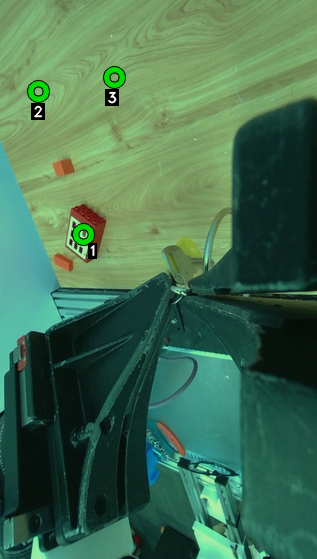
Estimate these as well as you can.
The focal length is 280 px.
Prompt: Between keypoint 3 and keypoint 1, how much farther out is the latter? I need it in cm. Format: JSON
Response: {"value_cm": 14.2}

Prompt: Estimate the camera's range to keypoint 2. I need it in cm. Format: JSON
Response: {"value_cm": 49.8}

